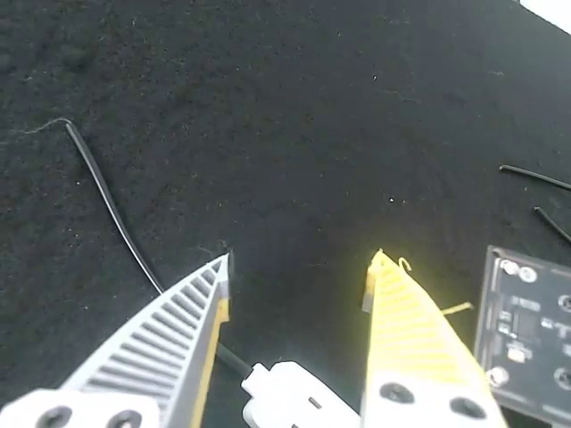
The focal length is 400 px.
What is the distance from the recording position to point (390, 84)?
0.271 metres

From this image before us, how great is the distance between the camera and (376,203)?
8.99 inches

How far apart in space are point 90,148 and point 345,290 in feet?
0.445

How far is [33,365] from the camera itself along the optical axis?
14.3cm

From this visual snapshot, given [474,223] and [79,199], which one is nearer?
[79,199]

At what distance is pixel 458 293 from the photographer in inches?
8.84

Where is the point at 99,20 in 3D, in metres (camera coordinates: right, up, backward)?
(-0.088, 0.095, -0.206)

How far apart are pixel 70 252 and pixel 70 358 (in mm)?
40

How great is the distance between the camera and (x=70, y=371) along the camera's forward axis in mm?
147

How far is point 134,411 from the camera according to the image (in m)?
0.068

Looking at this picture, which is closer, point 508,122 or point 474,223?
point 474,223

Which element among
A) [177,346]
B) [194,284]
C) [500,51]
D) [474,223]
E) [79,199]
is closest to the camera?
[177,346]

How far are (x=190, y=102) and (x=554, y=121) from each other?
0.291 metres

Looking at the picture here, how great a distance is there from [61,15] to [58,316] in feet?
0.473

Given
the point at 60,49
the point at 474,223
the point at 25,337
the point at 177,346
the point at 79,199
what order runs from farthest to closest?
the point at 474,223 > the point at 60,49 > the point at 79,199 > the point at 25,337 > the point at 177,346

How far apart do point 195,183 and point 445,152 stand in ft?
0.548

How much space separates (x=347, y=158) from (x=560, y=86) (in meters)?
0.248

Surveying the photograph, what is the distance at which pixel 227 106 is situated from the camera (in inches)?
8.49

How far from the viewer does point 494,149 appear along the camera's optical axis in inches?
11.19

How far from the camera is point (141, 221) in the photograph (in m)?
0.176

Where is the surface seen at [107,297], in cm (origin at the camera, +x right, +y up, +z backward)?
(-6.6, -3.5, -16.0)

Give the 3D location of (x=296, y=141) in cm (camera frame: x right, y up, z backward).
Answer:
(1.2, 3.7, -22.4)

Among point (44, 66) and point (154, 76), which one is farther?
point (154, 76)
